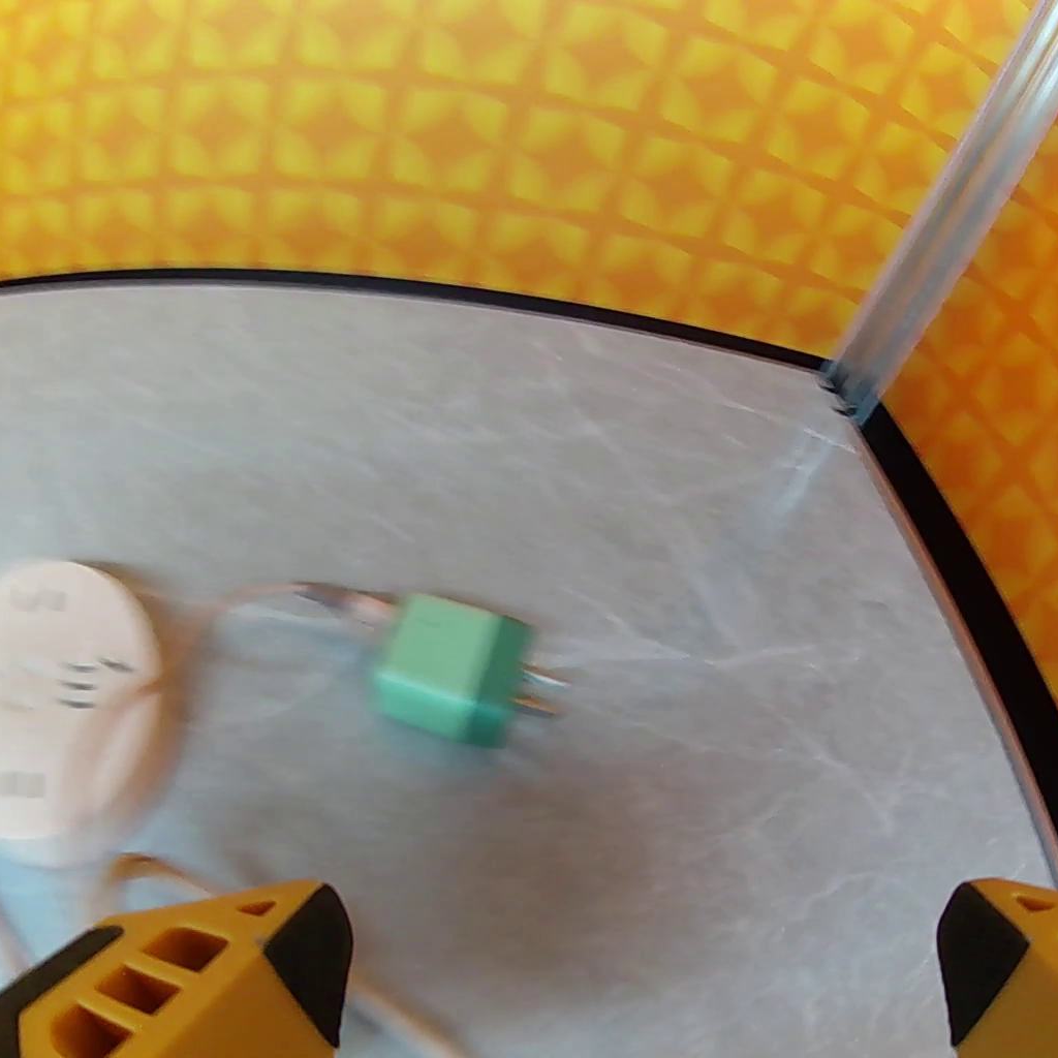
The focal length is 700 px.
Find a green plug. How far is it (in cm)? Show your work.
Position in the image: (449, 674)
Endpoints: (383, 648), (523, 691)
Apparent size = √((523 - 383)² + (691 - 648)²) = 146 px
Physical size ≈ 4.6 cm
Distance from the camera = focal length · physical size / apparent size = 700 · 4.6 / 146 = 22.1 cm
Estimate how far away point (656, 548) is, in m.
0.315
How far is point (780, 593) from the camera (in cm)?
32.3
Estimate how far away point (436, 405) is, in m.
0.329
